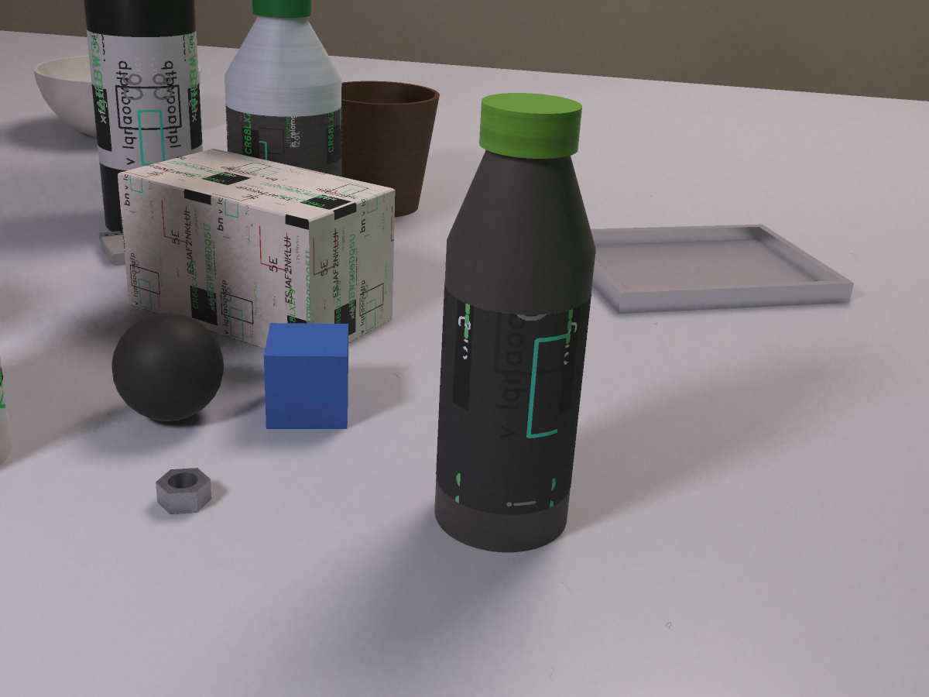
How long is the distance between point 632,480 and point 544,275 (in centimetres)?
11.9

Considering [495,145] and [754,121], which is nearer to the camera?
[495,145]

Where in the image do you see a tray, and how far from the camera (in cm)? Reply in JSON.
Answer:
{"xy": [708, 269], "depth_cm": 60.8}

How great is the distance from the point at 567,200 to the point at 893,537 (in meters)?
0.17

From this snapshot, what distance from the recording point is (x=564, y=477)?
0.35 metres

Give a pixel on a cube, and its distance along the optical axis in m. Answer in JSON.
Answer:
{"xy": [306, 375], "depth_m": 0.410}

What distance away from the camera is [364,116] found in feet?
2.10

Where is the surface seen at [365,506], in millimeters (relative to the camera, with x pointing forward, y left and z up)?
(372, 35, -56)

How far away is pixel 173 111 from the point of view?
597 millimetres

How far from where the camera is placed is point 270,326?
1.414 ft

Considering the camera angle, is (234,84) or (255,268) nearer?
(255,268)

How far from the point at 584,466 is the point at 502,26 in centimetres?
250.4

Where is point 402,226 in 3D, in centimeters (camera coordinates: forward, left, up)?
(66.3, 3.9, 7.7)

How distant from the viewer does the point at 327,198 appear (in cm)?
47.6

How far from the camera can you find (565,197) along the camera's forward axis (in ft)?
1.02

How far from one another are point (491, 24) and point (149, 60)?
2.29 meters

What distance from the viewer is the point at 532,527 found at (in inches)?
13.72

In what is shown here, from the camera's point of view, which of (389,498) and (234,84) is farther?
(234,84)

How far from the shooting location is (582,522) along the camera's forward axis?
1.211 feet
